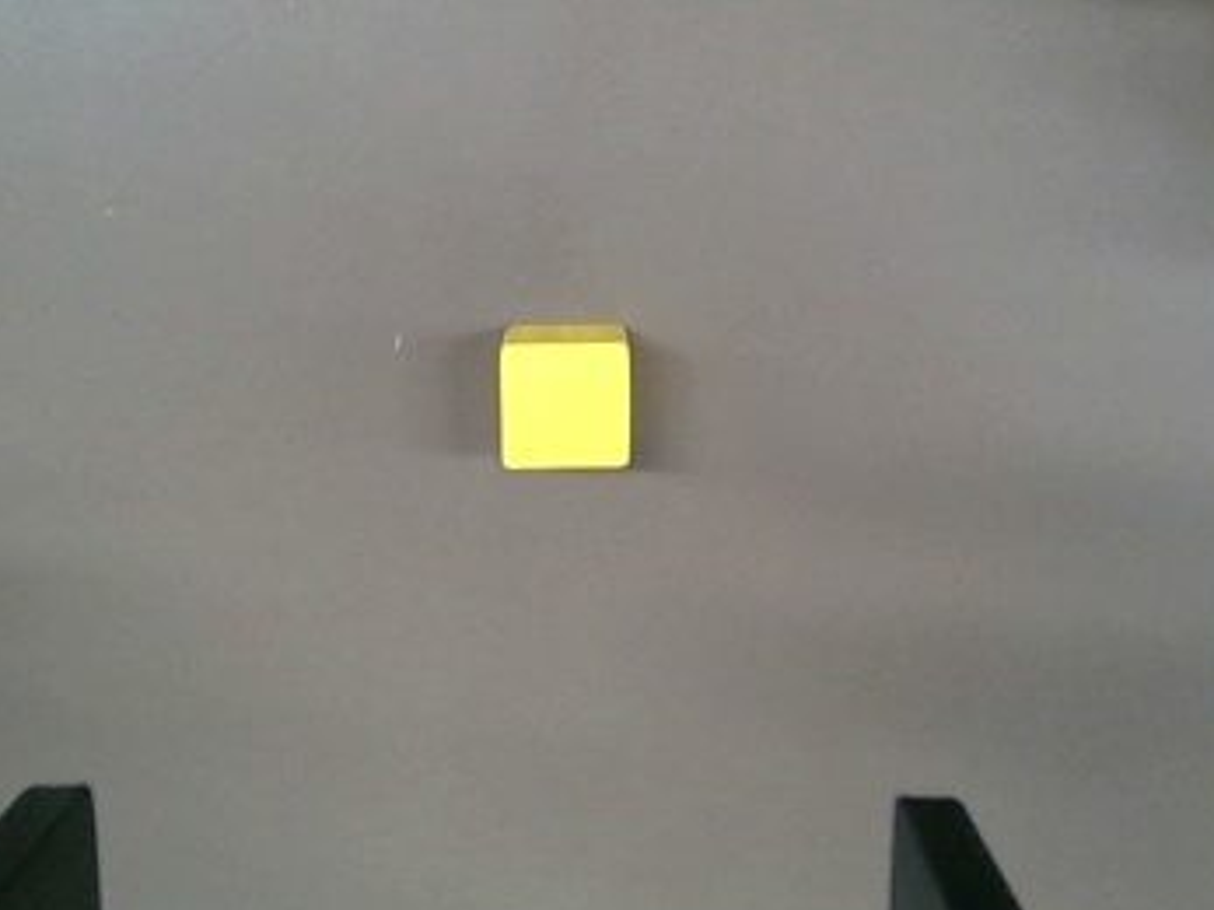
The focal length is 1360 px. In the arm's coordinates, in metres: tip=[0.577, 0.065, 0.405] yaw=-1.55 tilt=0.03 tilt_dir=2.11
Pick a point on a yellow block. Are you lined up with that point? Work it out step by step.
Yellow block: pixel (568, 376)
Going straight down, the gripper lands at: (582, 372)
Error right in the image: about -0.005 m
Error up in the image: about -0.002 m
Image right, in the arm's axes = (cos(yaw), sin(yaw)) = (cos(-1.55), sin(-1.55)) = (0.021, -1.000)
Image up, in the arm's axes = (-sin(yaw), cos(yaw)) = (1.000, 0.021)
Move = error right * image right + error up * image up = -0.005 * (0.021, -1.000) + (-0.002) * (1.000, 0.021) = (-0.002, 0.005) m
Goal = tip + move = (0.577, 0.065) + (-0.002, 0.005) = (0.575, 0.070) m
Distance to move = sqrt((-0.002)^2 + 0.005^2) = 0.005 m
Lined up (within 0.02 m)? 0.005 < 0.02, so yes
